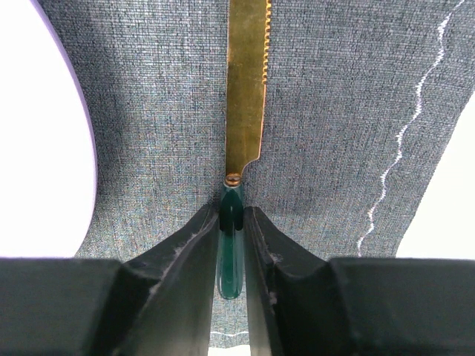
[request] What's the range from the camera to the knife handle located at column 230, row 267?
[reply] Looks like 6.1 in.
